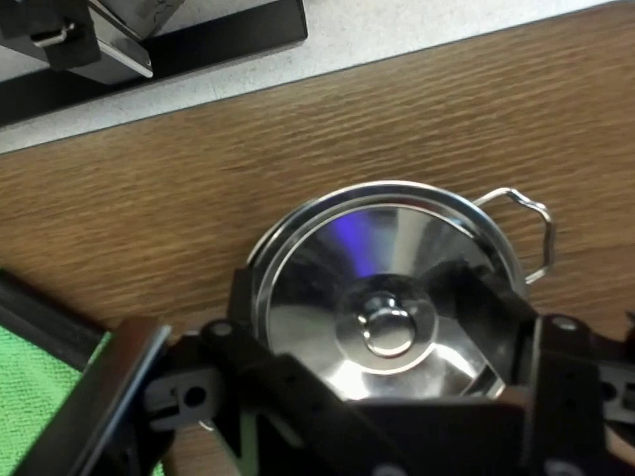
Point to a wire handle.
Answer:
(548,231)

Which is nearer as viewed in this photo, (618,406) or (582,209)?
(618,406)

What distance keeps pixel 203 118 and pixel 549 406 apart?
0.509 ft

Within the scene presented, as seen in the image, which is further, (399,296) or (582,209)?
(582,209)

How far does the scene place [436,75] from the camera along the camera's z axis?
0.19 meters

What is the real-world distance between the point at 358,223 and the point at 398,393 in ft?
0.21

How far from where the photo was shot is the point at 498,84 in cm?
18.7

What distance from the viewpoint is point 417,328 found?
16.9 centimetres

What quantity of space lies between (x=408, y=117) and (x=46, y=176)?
0.15 metres

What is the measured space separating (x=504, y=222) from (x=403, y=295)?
0.188ft

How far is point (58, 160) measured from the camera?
19.2cm

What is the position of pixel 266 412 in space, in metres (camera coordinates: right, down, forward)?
(-0.010, 0.032, 0.089)

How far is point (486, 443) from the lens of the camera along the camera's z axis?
0.289 feet

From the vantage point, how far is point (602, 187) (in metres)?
0.19

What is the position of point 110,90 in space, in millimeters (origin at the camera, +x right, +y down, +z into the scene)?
(-372, -264, 845)

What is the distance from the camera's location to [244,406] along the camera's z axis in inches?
3.83

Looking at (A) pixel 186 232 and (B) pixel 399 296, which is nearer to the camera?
(B) pixel 399 296

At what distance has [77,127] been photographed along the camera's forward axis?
0.86 m

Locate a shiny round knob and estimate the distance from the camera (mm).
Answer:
[387, 331], 166 mm
